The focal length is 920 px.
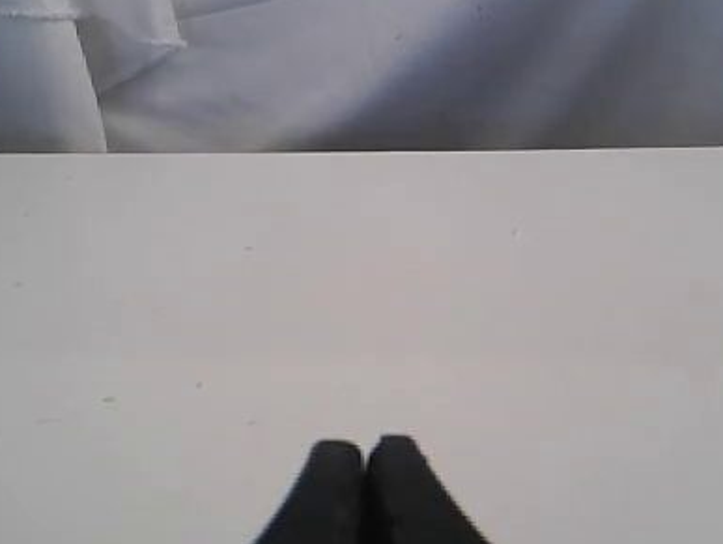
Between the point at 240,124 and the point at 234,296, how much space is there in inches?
17.35

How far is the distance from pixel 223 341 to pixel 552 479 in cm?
18.3

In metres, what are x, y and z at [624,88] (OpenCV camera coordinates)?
(0.249, -0.173, 0.879)

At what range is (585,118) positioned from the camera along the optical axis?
0.896 meters

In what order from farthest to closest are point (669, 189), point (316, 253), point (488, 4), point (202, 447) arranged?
point (488, 4), point (669, 189), point (316, 253), point (202, 447)

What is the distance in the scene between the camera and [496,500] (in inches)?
14.50

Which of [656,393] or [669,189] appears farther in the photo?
[669,189]

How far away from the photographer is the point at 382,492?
98 millimetres

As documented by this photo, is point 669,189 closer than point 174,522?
No

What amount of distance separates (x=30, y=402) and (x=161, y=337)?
0.073 m

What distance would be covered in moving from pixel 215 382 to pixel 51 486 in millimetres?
90

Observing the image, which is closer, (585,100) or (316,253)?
(316,253)

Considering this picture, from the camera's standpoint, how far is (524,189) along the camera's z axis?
2.024 feet

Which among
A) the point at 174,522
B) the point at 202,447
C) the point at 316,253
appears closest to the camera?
the point at 174,522

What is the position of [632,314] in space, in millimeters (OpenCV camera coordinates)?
(142, 23, 482)

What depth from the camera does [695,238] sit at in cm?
55.2

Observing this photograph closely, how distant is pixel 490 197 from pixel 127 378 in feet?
0.908

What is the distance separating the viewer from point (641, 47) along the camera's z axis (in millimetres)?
858

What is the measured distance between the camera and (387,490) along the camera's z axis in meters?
0.099

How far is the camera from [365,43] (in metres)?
0.864

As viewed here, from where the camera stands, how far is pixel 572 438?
15.72 inches

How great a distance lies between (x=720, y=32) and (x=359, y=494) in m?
0.850

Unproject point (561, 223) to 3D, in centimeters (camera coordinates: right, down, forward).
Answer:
(12.4, -3.0, 57.3)
